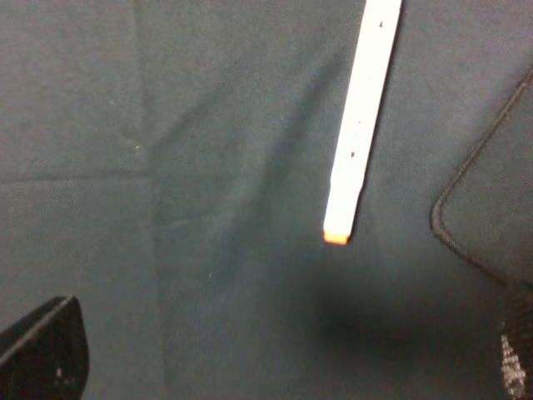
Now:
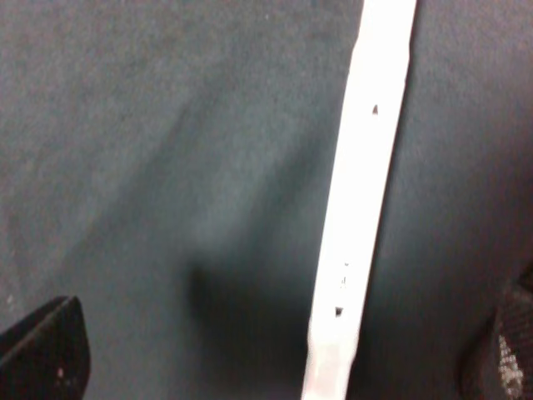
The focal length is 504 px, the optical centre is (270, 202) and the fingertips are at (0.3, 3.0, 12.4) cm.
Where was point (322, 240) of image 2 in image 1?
[343, 115]
